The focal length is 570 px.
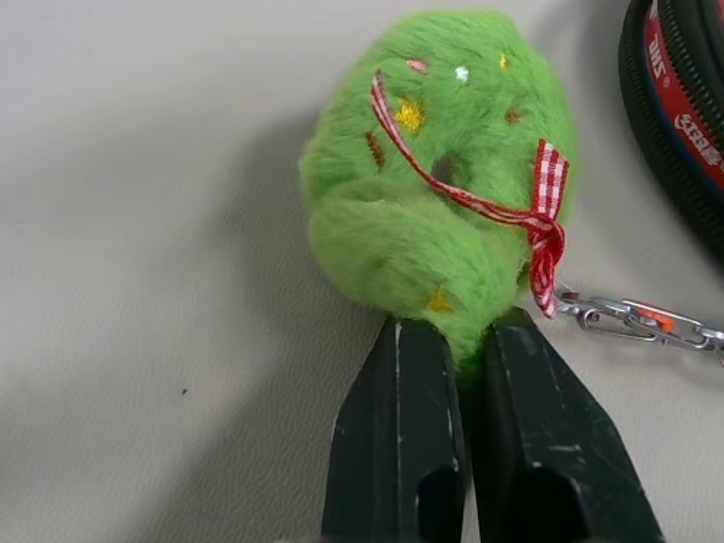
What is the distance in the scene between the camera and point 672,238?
12.2cm

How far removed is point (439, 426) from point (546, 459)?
0.01 metres

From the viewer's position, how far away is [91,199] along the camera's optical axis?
11.4 centimetres

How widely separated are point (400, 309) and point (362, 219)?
16mm

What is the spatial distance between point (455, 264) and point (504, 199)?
0.062 feet

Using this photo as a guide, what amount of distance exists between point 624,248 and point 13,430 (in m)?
0.12

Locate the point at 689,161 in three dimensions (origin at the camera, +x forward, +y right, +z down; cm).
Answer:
(11.6, 7.0, -2.4)

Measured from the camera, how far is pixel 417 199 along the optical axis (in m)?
0.09

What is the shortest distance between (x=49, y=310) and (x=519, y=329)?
0.08 m

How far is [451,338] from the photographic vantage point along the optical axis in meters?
0.08

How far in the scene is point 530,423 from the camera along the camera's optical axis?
0.06m

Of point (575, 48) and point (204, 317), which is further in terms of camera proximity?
point (575, 48)

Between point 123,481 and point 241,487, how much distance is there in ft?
0.06

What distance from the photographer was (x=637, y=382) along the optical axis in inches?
4.11

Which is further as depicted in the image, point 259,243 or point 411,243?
point 259,243

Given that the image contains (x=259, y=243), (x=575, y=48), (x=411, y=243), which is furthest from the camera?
(x=575, y=48)

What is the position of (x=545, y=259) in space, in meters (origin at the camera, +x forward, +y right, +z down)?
(0.098, 0.032, -0.002)

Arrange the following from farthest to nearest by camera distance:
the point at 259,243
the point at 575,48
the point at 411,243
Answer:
the point at 575,48 > the point at 259,243 > the point at 411,243

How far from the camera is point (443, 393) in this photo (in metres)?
0.07

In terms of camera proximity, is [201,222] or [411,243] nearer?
[411,243]

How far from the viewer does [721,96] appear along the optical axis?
0.357 ft

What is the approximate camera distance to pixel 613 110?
0.459 feet

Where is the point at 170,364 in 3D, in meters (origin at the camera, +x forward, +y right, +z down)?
(0.100, -0.033, 0.016)
